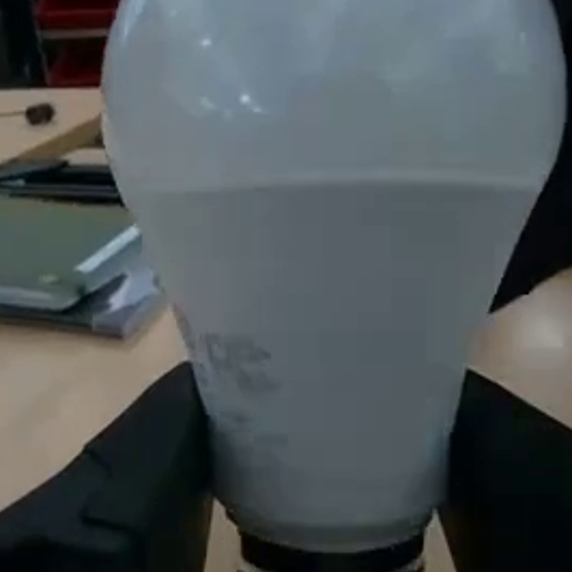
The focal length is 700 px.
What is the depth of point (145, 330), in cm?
37.8
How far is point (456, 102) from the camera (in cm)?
6.7
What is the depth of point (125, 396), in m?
0.324
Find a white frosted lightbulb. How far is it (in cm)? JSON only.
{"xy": [336, 56], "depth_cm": 6.5}
